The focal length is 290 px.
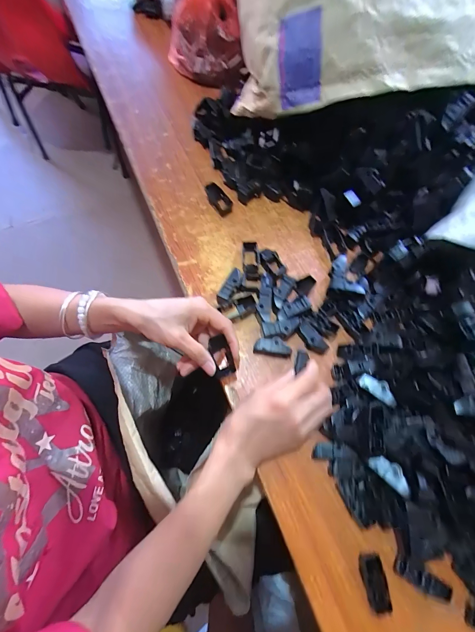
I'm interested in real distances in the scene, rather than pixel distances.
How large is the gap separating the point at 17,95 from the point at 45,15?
44.4 cm

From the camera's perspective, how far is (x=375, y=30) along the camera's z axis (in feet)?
1.046

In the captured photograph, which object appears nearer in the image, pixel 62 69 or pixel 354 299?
pixel 354 299

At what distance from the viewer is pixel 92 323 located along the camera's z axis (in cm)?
34.2

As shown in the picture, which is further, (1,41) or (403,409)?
(1,41)

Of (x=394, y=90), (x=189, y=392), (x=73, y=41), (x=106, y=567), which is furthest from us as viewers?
(x=73, y=41)

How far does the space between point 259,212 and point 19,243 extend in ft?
4.288

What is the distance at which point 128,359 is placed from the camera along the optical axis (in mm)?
423

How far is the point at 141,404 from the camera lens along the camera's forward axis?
0.404 metres

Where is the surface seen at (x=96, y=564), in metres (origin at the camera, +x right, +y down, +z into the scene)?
(-0.147, 0.259, 0.301)

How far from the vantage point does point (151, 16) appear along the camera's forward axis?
0.616 meters

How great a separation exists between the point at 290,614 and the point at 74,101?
190.3 cm

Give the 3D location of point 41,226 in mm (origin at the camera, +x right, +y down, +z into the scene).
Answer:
(-856, -391, 1263)

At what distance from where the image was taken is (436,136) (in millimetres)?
373

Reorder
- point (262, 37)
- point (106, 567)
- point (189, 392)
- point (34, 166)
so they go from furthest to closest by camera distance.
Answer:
point (34, 166)
point (189, 392)
point (262, 37)
point (106, 567)

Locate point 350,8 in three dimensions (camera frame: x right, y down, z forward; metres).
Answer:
(0.122, -0.332, 0.312)

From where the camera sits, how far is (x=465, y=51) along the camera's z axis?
0.356 m

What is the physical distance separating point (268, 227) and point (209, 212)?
9.5 cm

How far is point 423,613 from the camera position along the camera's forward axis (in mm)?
275

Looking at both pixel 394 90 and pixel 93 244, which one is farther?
pixel 93 244

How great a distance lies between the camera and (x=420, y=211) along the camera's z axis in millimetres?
381

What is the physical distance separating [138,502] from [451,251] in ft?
1.563

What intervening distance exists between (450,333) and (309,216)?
0.801 feet
